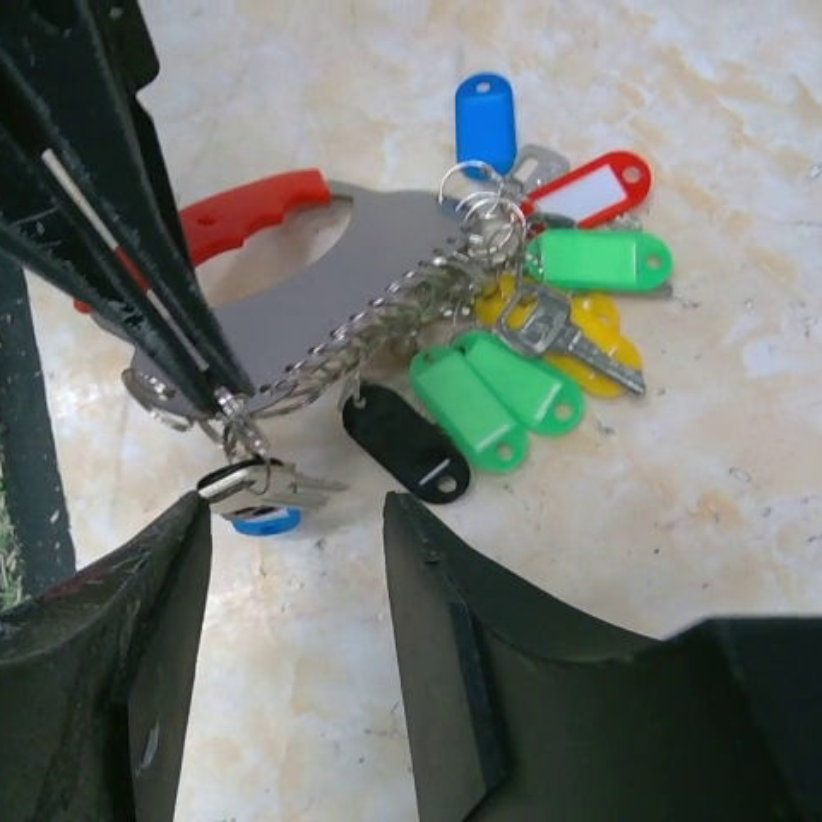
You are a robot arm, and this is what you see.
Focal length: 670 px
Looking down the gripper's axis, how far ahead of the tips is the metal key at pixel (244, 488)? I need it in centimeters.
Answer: 0.7 centimeters
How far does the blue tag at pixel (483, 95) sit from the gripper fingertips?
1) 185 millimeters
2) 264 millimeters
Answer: 1)
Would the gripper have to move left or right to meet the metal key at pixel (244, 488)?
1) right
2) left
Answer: 2)
